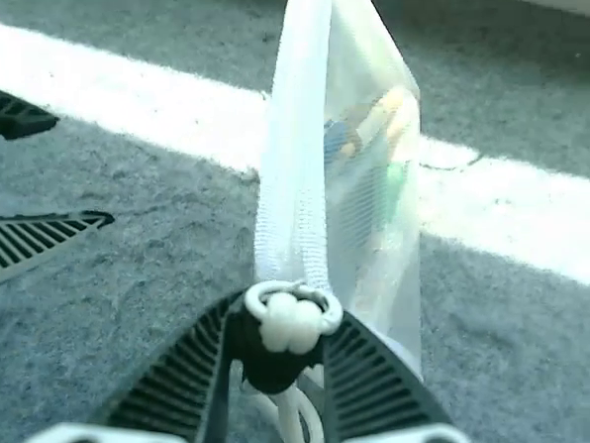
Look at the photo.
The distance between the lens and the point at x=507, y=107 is 32.8 cm.
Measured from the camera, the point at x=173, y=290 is 23.9 cm away.
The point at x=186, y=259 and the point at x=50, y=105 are 15.3 cm apart.
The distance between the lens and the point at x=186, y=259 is 24.9 cm.
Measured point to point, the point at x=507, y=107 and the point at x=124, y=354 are 30.3 cm apart.
